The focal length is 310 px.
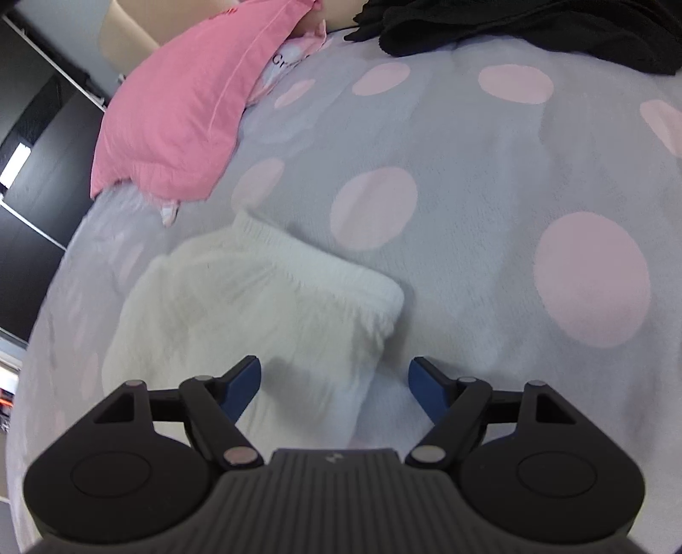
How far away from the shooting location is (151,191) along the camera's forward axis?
0.423 meters

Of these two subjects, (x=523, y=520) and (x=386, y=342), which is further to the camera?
(x=386, y=342)

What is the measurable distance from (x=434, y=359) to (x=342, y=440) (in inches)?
2.29

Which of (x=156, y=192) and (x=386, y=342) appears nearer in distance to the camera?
(x=386, y=342)

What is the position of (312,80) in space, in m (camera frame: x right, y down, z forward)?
(-0.032, -0.285, 0.380)

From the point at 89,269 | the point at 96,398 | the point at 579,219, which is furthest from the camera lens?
the point at 89,269

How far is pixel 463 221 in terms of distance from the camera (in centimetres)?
17.1

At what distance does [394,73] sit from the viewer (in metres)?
0.286

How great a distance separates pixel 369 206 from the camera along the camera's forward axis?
213 mm

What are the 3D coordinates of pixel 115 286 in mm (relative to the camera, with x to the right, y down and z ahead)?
(-339, 2, 406)

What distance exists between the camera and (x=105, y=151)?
1.920 ft

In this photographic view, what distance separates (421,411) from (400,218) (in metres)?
0.116

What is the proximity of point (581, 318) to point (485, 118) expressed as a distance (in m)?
0.163

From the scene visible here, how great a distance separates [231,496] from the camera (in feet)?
0.141

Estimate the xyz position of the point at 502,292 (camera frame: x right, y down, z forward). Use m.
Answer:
(0.082, 0.004, 0.142)

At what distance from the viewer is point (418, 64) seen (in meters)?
0.275

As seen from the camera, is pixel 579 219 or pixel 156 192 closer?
pixel 579 219

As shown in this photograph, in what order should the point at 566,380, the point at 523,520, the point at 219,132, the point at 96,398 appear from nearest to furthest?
the point at 523,520, the point at 566,380, the point at 96,398, the point at 219,132

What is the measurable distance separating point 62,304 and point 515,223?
950 millimetres

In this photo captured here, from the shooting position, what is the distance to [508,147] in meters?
0.177

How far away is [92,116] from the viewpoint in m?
1.455

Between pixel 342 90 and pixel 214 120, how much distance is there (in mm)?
191

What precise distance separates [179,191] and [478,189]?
37.7 centimetres
